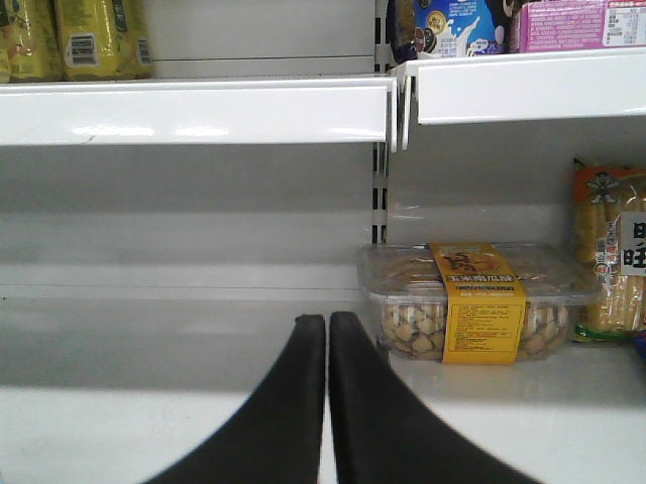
Operator: How far ahead of your fingertips is the yellow label, counting only the way the gripper faces?
[a] 32 centimetres
[b] 61 centimetres
[c] 16 centimetres
Robot: a
Operator: Whether the yellow label is to the gripper's right.
[a] No
[b] Yes
Robot: b
